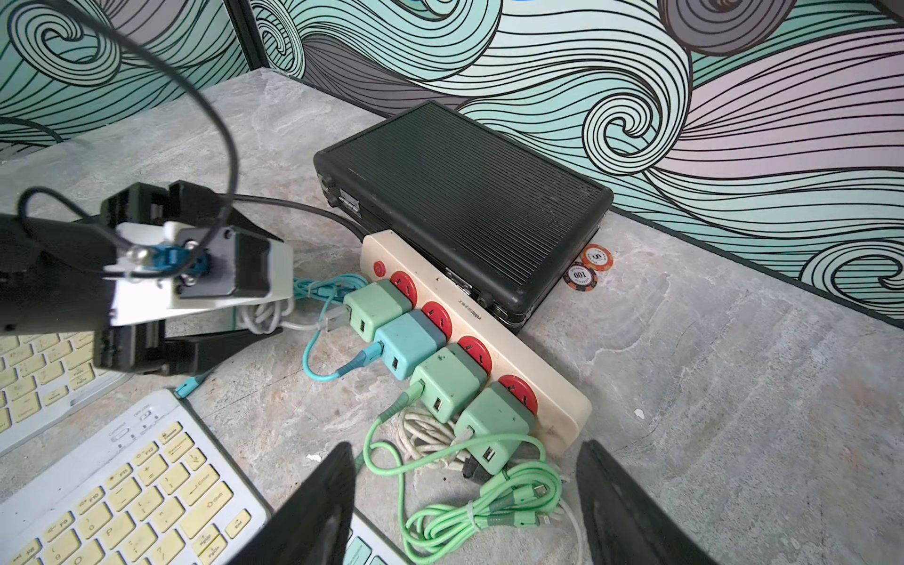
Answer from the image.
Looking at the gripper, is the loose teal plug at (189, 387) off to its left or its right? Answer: My answer: left.
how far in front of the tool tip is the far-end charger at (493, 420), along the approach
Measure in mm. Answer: Still 94 mm.
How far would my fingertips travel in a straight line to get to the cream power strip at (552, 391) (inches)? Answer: I estimate 6.4 in.
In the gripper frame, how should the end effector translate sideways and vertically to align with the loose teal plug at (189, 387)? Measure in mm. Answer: Go 223 mm left and 101 mm down.
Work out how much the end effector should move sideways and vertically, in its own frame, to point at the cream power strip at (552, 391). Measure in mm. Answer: It's 68 mm right and 90 mm down.
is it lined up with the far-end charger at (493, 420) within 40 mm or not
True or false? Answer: False
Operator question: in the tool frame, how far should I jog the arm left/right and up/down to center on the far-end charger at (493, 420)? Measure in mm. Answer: Move 22 mm right and 92 mm down.
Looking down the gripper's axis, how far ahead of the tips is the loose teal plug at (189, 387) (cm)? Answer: Approx. 13.0 cm.
